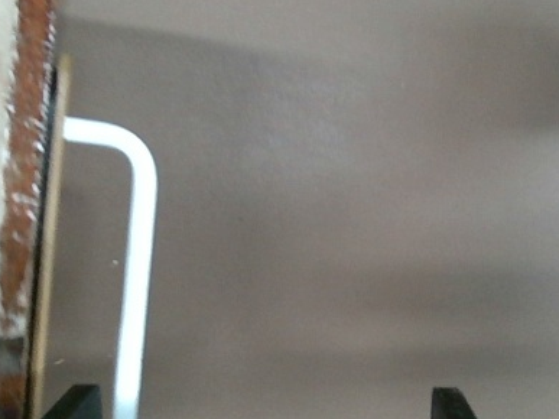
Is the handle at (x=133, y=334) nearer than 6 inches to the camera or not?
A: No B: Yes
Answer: A
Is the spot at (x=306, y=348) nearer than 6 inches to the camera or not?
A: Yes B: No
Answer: B
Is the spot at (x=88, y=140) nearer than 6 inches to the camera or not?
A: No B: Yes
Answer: A
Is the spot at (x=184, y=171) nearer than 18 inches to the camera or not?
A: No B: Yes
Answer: B
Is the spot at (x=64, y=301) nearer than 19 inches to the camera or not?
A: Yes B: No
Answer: A
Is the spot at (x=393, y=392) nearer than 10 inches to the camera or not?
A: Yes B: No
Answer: B
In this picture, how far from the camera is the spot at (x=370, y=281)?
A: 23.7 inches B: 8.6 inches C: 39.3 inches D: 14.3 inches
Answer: D
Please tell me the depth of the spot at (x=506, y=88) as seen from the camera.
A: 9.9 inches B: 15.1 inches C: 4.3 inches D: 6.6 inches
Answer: B
